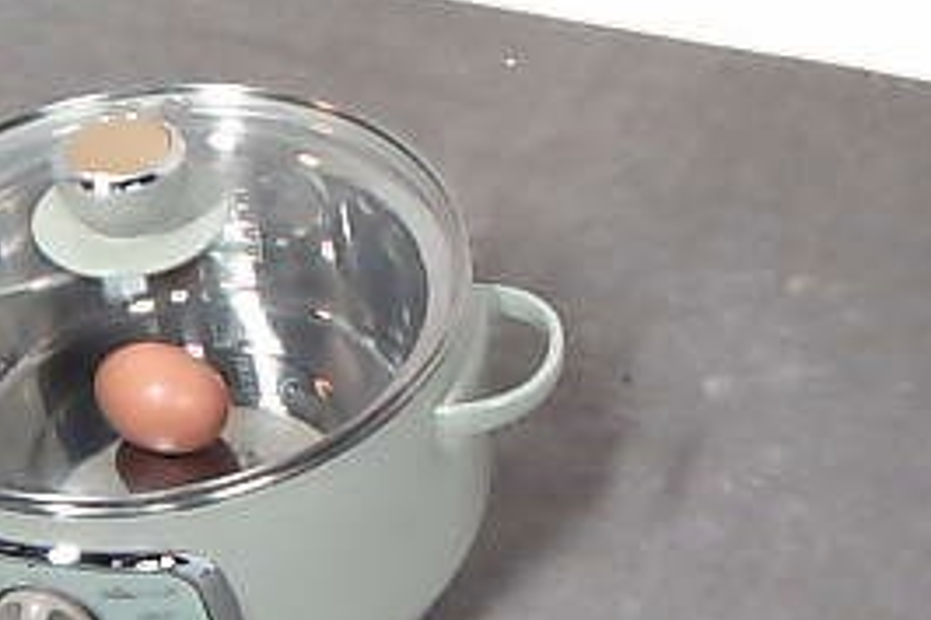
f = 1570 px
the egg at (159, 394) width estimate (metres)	0.052
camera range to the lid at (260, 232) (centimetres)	64.0
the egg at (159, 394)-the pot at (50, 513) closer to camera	pot
